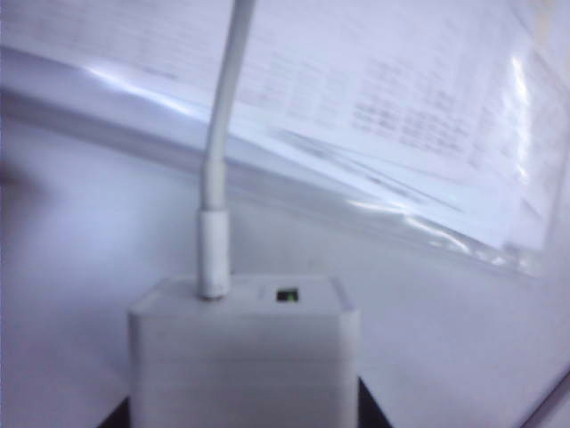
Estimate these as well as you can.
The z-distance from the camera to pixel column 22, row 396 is 13.1 cm.
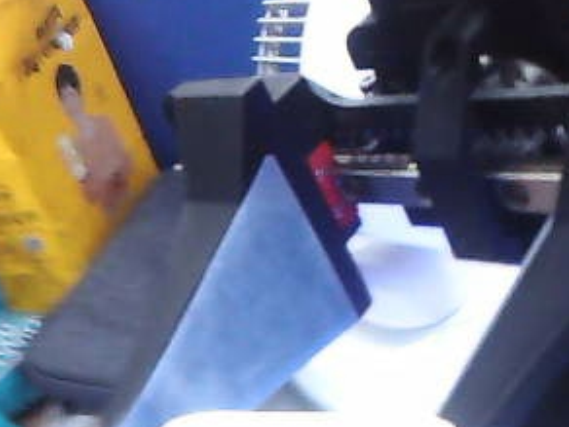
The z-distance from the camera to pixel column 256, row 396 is 16.7 cm.
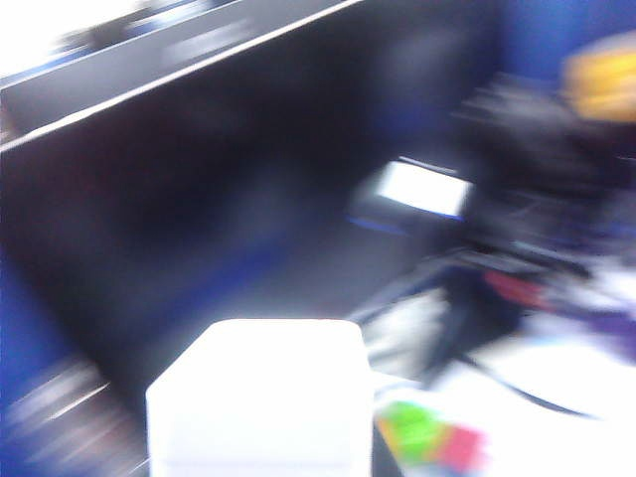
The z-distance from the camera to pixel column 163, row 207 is 40.7 cm.
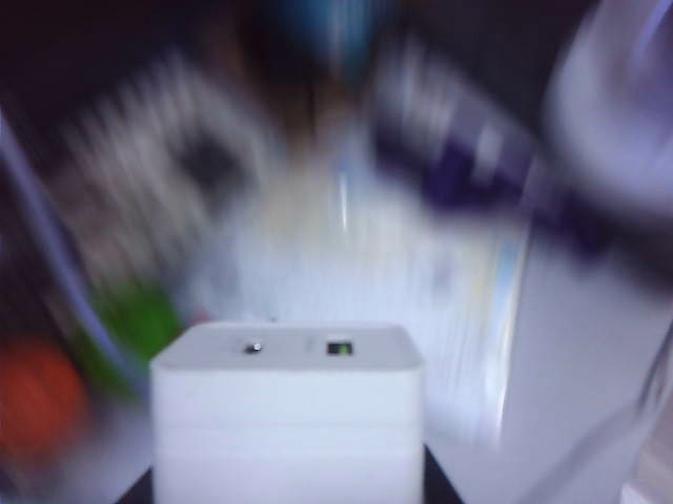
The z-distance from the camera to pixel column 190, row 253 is 43.7 cm.
